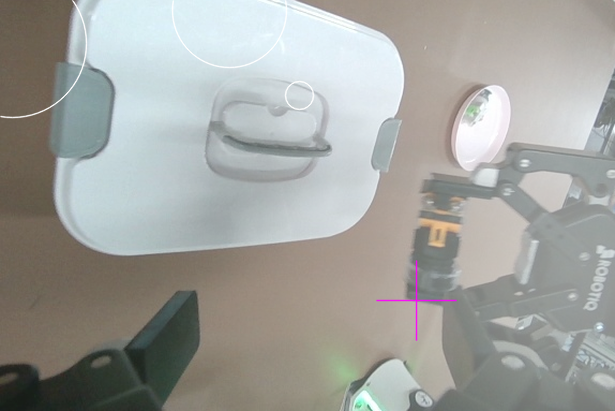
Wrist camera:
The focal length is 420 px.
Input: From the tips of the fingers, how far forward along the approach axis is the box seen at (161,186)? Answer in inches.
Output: 7.0 inches
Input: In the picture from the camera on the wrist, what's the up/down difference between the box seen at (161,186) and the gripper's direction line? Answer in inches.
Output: up 0.9 inches
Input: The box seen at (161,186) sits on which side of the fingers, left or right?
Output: left
